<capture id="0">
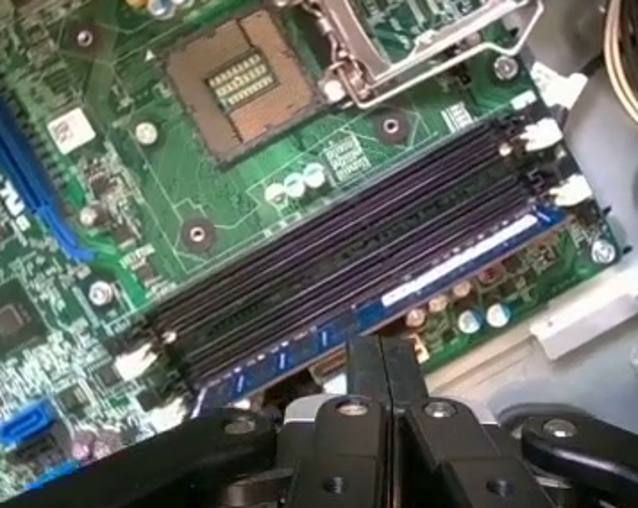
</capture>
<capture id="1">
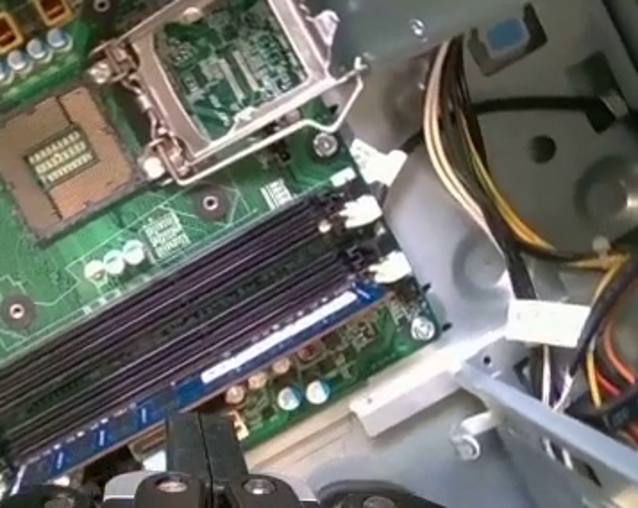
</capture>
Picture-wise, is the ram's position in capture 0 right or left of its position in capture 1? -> Right.
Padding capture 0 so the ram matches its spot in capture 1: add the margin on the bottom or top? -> Top.
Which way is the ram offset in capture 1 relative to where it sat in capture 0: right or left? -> Left.
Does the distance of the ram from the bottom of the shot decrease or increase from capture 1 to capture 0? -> Increase.
